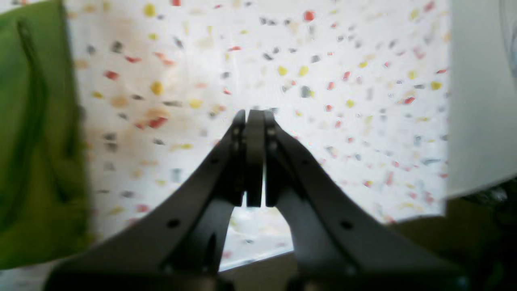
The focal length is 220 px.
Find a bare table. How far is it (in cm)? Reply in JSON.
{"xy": [323, 100], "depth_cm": 25.9}
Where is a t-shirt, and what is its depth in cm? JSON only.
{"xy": [32, 162], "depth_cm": 18.2}
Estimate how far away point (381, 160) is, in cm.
29.0
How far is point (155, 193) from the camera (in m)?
0.22
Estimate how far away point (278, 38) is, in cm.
23.8
